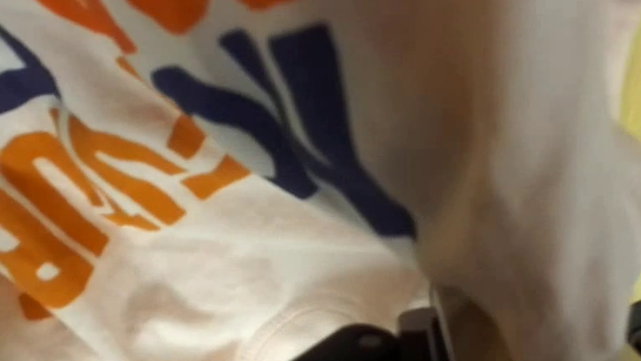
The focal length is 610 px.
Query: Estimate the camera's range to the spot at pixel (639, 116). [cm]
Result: Approximately 23.3 cm
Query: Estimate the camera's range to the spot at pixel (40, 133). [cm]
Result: Approximately 16.5 cm
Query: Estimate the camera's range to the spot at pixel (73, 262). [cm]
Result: Approximately 18.6 cm
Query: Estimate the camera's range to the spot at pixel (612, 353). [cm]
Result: Approximately 9.7 cm
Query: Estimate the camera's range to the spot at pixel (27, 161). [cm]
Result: Approximately 17.0 cm
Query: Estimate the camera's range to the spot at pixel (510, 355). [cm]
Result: Approximately 10.0 cm
